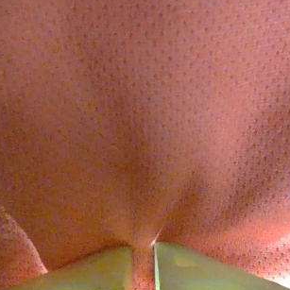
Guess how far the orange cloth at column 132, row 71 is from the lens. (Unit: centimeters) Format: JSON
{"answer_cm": 7.3}
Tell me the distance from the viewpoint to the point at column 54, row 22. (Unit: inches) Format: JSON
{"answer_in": 2.6}
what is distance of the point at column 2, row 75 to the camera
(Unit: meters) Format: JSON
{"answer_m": 0.069}
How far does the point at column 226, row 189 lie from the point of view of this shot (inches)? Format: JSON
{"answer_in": 3.5}
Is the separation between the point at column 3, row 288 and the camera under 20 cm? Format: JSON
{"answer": true}
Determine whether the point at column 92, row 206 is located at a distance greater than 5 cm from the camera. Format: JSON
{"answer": true}
